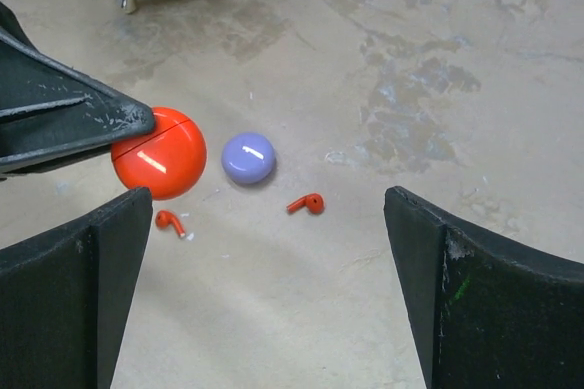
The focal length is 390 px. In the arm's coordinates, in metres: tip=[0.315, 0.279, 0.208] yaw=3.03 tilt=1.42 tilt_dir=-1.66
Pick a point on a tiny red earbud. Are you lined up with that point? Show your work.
Tiny red earbud: at (314, 201)
Going straight down, the gripper lands at: (303, 294)
Offset right in the image ~ 0.014 m
Offset up in the image ~ 0.075 m
Image right, in the arm's axes = (cos(yaw), sin(yaw)) = (cos(3.03), sin(3.03)) = (-0.994, 0.111)
Image up, in the arm's axes = (-sin(yaw), cos(yaw)) = (-0.111, -0.994)
Move = offset right * image right + offset up * image up = 0.014 * (-0.994, 0.111) + 0.075 * (-0.111, -0.994) = (-0.022, -0.073) m
Target = tip + move = (0.315, 0.279) + (-0.022, -0.073) = (0.293, 0.206) m
Length of the move = sqrt((-0.022)**2 + (-0.073)**2) = 0.076 m
Lined up (within 0.02 m)? 0.076 >= 0.02, so no
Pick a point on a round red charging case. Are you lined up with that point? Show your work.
Round red charging case: at (162, 161)
Going straight down, the gripper lands at: (303, 294)
Offset right in the image ~ -0.058 m
Offset up in the image ~ 0.037 m
Image right, in the arm's axes = (cos(yaw), sin(yaw)) = (cos(3.03), sin(3.03)) = (-0.994, 0.111)
Image up, in the arm's axes = (-sin(yaw), cos(yaw)) = (-0.111, -0.994)
Move = offset right * image right + offset up * image up = -0.058 * (-0.994, 0.111) + 0.037 * (-0.111, -0.994) = (0.054, -0.043) m
Target = tip + move = (0.315, 0.279) + (0.054, -0.043) = (0.369, 0.236) m
Length of the move = sqrt(0.054**2 + (-0.043)**2) = 0.069 m
Lined up (within 0.02 m)? 0.069 >= 0.02, so no
